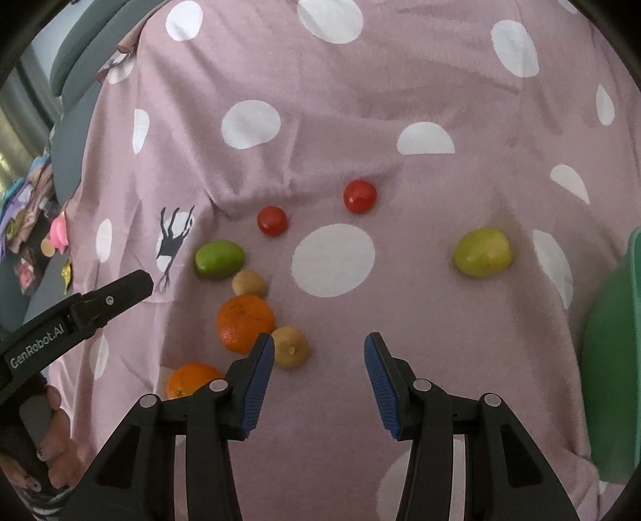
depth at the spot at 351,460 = 4.7 in
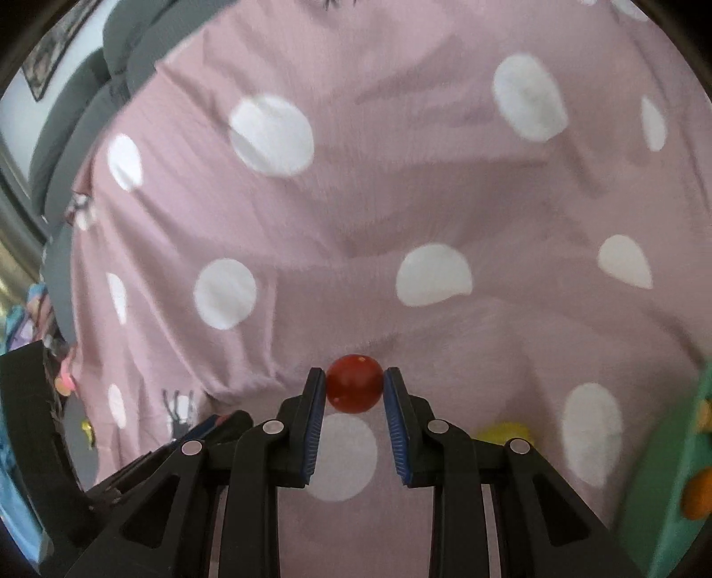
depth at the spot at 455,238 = 8.8 in
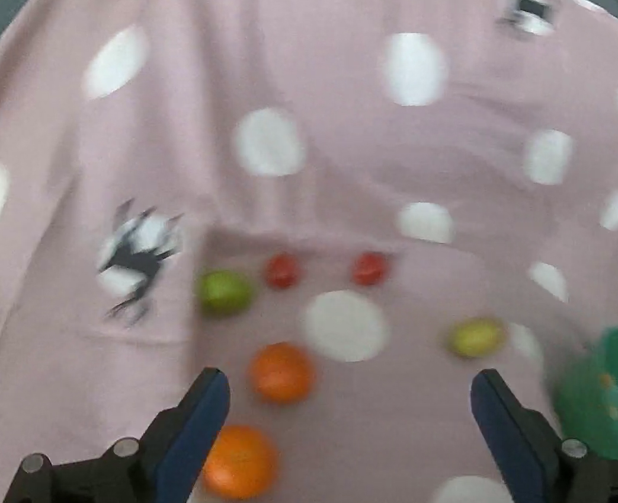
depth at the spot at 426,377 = 11.0 in
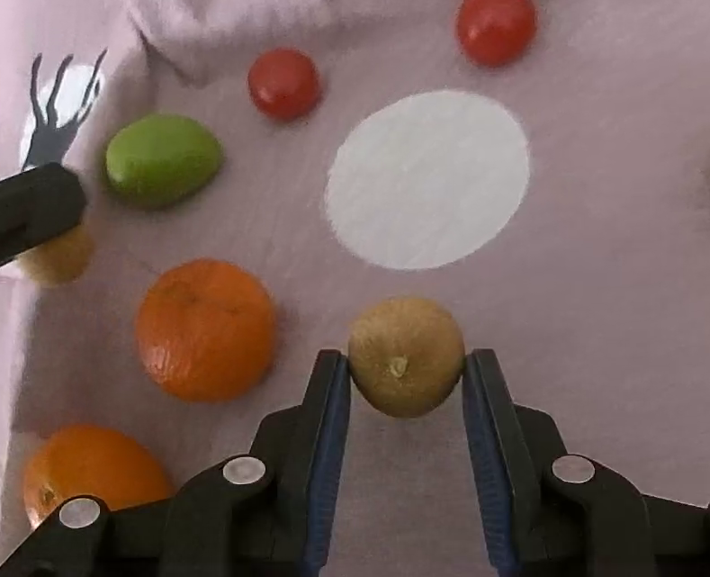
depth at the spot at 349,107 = 8.0 in
